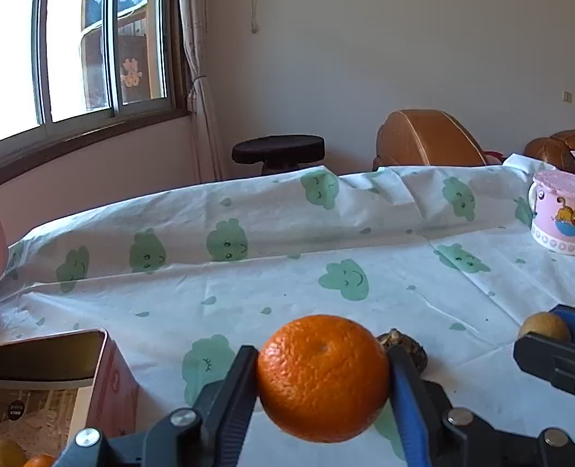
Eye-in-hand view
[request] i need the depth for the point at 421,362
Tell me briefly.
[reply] The camera is 0.18 m from the point at 421,362.
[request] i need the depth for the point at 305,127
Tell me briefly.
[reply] The camera is 2.40 m from the point at 305,127.
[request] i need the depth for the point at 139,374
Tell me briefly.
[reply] The camera is 0.20 m from the point at 139,374.
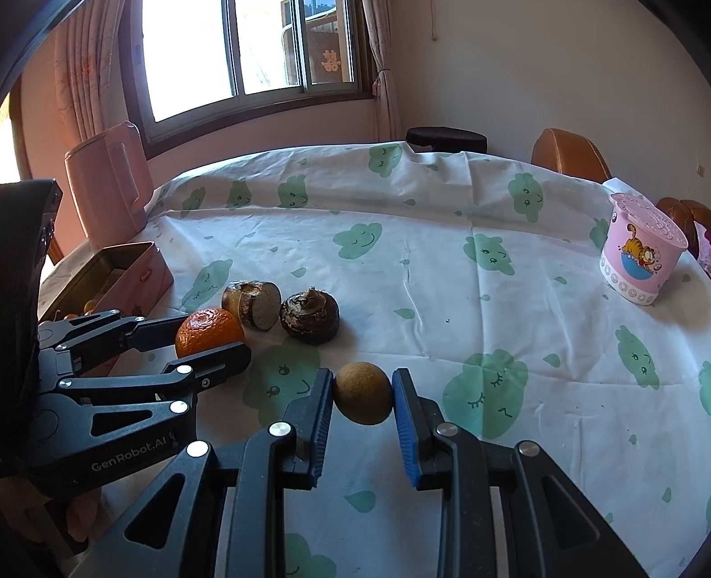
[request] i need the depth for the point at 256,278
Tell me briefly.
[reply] The camera is 0.23 m from the point at 256,278.
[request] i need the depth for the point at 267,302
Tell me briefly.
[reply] The camera is 0.18 m from the point at 267,302.
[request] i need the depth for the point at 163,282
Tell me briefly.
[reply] The camera is 0.23 m from the point at 163,282.
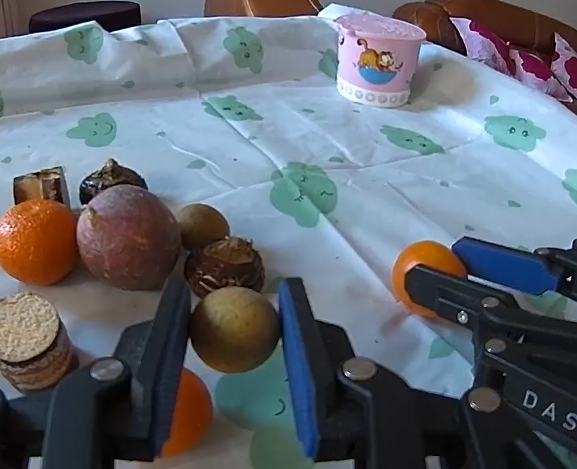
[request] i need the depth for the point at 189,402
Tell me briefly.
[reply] The camera is 0.12 m from the point at 189,402.
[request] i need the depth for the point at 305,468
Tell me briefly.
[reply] The camera is 0.13 m from the point at 305,468.
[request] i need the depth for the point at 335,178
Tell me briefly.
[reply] The camera is 0.29 m from the point at 335,178.
